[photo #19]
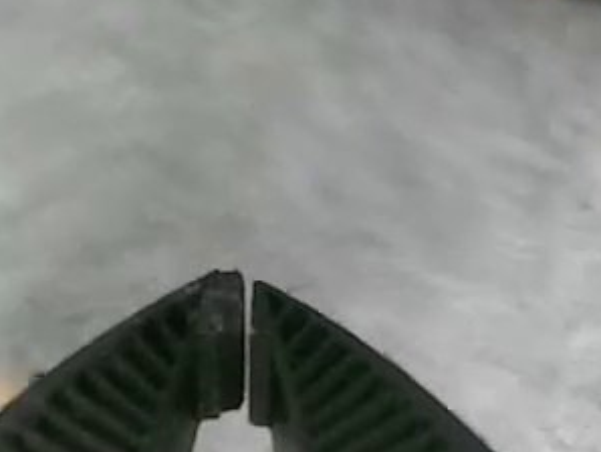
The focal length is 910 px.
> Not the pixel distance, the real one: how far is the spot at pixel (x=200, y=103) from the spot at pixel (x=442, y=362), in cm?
Around 9.6 cm.
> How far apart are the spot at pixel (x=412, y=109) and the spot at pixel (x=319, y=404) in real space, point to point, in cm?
Around 12.4 cm.
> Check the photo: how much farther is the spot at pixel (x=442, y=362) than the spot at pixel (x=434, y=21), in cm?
Around 3.4 cm.
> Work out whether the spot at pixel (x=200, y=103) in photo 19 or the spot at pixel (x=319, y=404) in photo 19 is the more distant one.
The spot at pixel (x=200, y=103) in photo 19.
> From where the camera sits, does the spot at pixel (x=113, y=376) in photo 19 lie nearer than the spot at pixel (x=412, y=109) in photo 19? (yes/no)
Yes.
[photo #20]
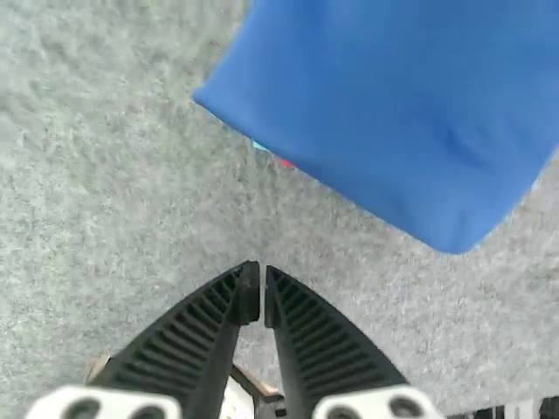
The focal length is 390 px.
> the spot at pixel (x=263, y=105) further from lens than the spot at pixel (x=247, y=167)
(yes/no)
No.
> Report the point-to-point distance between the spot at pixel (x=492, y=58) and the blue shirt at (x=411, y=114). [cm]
Around 3.6 cm.
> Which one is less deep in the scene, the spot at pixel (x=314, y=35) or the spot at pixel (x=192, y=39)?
The spot at pixel (x=314, y=35).
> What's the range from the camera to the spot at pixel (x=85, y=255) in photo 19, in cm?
Around 22.8 cm.
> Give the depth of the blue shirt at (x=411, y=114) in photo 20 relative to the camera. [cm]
Around 16.5 cm.
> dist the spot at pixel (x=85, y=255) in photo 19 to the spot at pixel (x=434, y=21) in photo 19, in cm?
Around 10.3 cm.
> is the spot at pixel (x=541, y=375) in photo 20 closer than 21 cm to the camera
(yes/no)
No.
